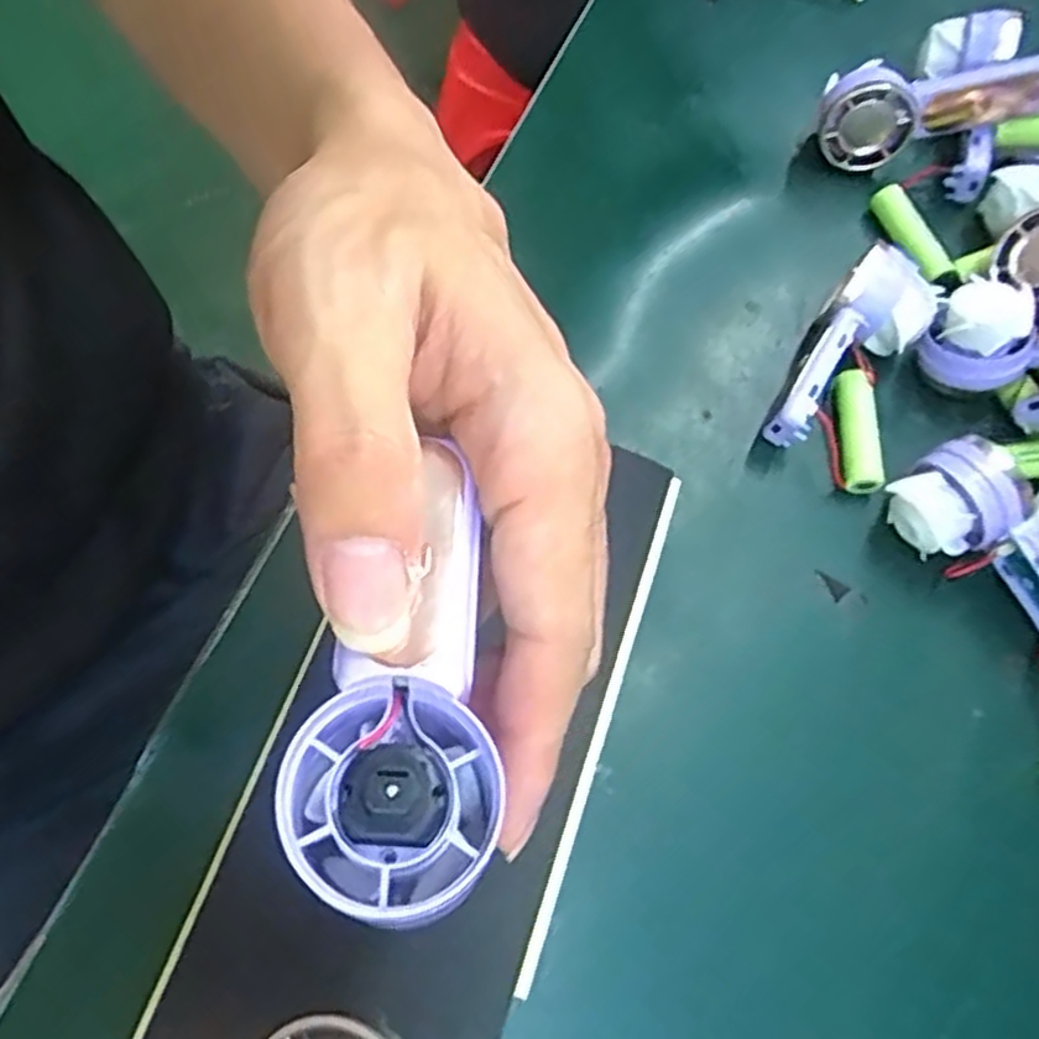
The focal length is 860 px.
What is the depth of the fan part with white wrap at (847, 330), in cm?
35.1
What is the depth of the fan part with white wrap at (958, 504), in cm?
32.3
